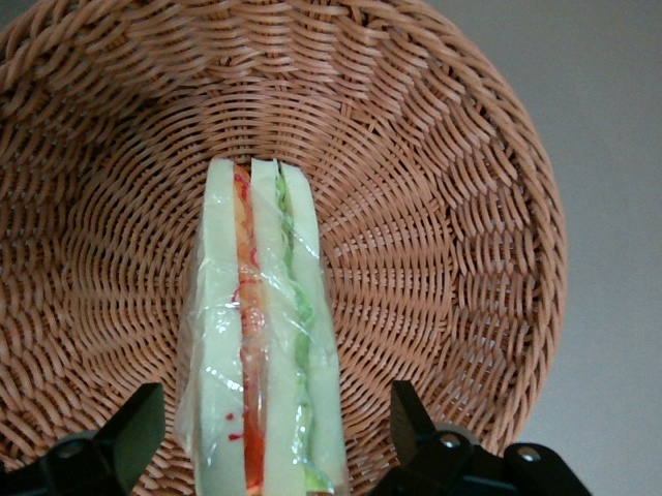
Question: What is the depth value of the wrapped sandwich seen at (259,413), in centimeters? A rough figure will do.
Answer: 13 centimeters.

